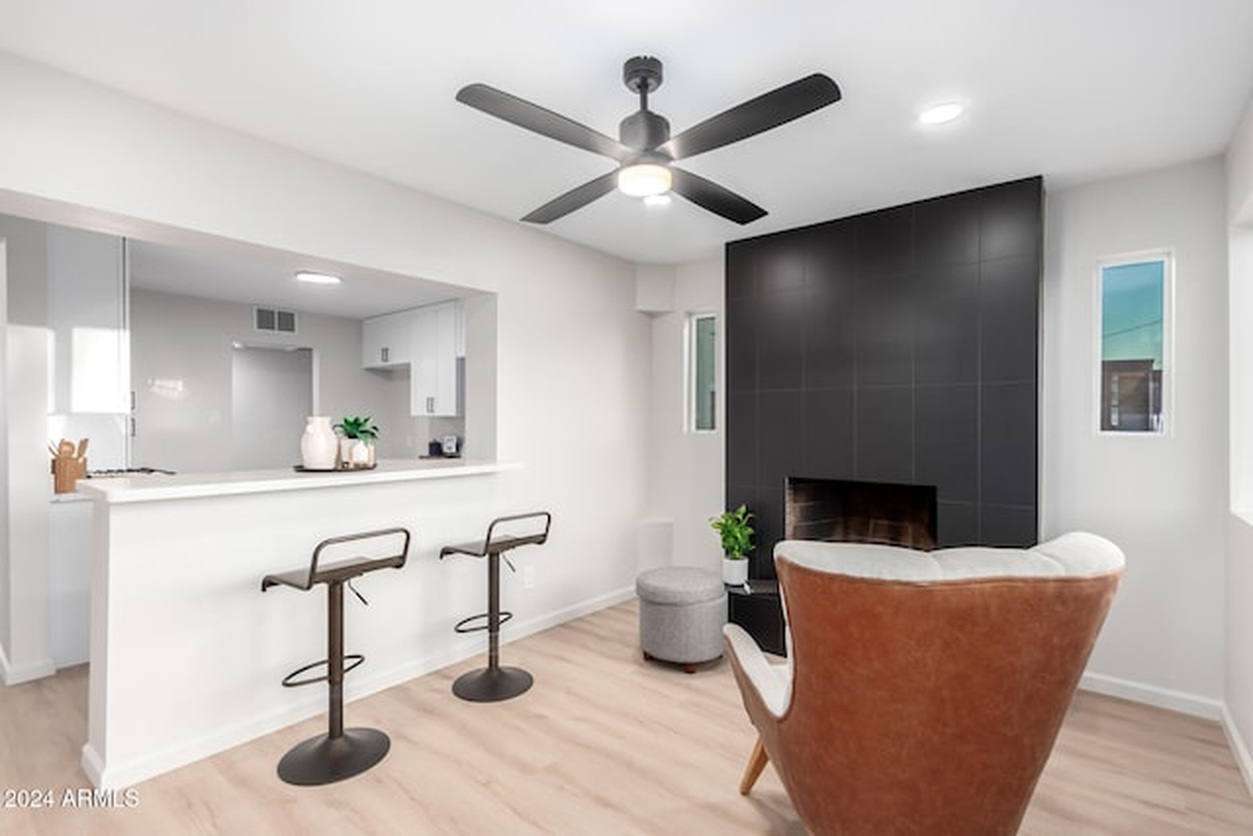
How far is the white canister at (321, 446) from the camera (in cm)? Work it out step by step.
Endpoints: (320, 416), (320, 470)
Physical size ≈ 25.9 cm
Size in the image = 470 - 416 = 54 px
Focal length ≈ 620 px
Distance = focal length * physical size / size in the image = 620 * 25.9 / 54 = 297.4 cm
